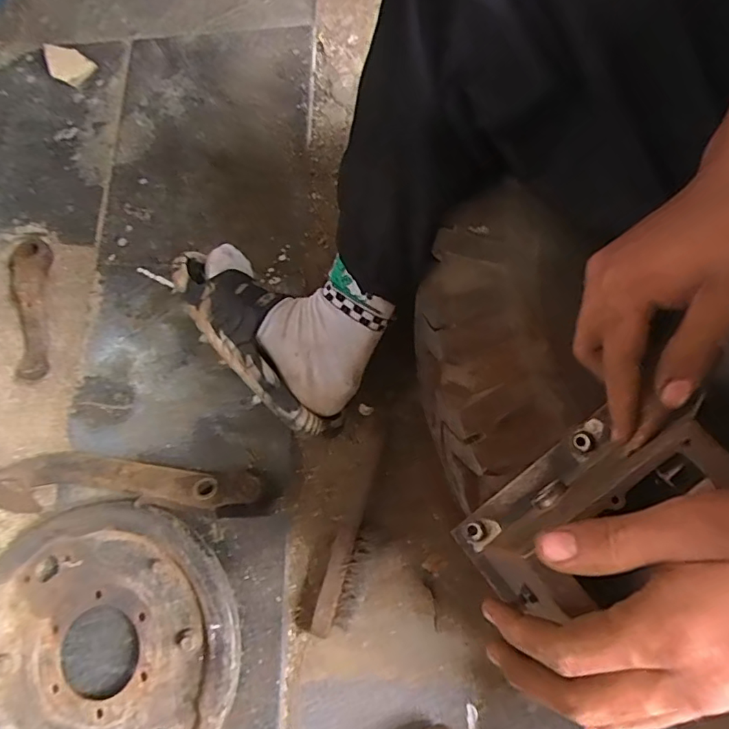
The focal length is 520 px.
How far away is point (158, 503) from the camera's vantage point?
1.846 ft

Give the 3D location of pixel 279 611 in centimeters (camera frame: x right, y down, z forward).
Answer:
(-9.1, 26.6, 56.9)

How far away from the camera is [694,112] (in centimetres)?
38.3

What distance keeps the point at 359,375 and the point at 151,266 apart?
13.14 inches

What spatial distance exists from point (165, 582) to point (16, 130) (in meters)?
0.656

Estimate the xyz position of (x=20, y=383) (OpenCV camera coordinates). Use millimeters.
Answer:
(-427, 23, 641)

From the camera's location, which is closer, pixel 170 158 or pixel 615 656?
pixel 615 656

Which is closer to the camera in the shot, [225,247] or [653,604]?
[653,604]

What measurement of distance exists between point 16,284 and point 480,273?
0.565 metres

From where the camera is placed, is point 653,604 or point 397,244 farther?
point 397,244

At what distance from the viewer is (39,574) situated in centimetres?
56.2

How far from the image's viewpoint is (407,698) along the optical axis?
54.8 centimetres

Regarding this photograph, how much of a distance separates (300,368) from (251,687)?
0.334 meters

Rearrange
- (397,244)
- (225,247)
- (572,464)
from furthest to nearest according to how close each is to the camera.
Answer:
(225,247)
(397,244)
(572,464)

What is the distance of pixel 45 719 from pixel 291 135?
2.376ft

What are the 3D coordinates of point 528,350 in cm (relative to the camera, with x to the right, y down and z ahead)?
(13.5, -1.2, 43.0)

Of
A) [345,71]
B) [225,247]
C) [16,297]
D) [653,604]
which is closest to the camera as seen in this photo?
[653,604]

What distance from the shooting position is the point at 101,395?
2.087ft

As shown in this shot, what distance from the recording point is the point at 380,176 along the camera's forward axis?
1.451ft

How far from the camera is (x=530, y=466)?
0.411 metres

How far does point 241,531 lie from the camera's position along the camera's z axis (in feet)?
1.942

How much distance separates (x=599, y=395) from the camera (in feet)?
1.322

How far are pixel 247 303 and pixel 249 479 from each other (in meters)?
0.190
